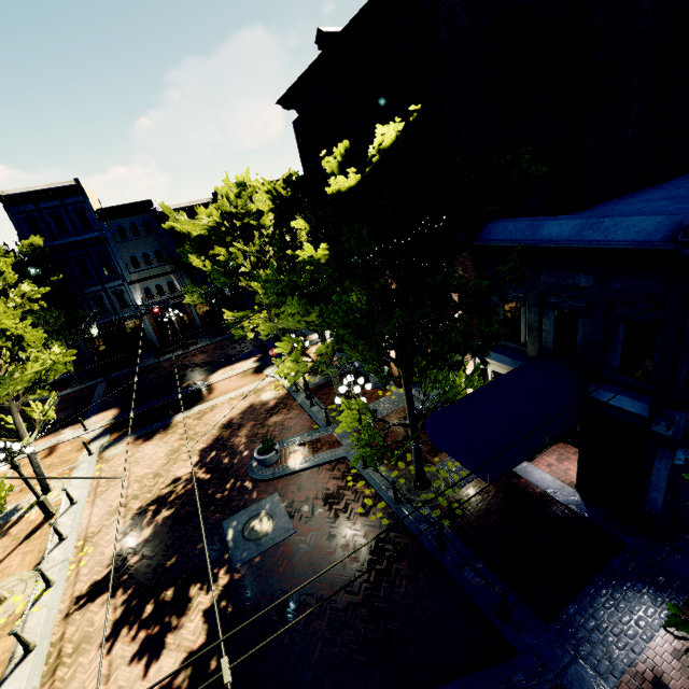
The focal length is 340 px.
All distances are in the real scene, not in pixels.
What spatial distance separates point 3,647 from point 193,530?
515cm

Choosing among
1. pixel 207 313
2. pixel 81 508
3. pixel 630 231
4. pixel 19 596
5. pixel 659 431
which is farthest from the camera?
pixel 207 313

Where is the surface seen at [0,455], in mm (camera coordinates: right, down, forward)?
(-12262, 3972, 12281)

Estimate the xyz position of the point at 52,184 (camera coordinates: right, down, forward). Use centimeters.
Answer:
(-2211, -1209, 2606)

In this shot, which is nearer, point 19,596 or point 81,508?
point 19,596

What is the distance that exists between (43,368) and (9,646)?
8.74m

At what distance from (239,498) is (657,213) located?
14.3 m

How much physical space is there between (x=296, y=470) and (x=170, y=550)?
476cm

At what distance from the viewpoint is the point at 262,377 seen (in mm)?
21953

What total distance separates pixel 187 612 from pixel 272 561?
2464 mm

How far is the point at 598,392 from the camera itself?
850cm

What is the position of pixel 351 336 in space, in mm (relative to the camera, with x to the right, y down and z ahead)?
(165, -191, 8133)

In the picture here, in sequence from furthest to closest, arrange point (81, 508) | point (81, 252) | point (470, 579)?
point (81, 252) > point (81, 508) > point (470, 579)

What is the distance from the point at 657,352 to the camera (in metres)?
7.38

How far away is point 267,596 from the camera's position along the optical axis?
937cm

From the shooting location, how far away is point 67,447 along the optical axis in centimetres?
1883

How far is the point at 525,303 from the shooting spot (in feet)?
32.1

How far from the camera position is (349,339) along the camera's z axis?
790 cm

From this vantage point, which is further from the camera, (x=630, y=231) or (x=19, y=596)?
(x=19, y=596)

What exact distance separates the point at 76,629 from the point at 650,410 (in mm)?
15361

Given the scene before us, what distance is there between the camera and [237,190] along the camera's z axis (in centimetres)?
1603

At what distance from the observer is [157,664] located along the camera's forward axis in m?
8.41

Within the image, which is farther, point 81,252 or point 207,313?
point 207,313
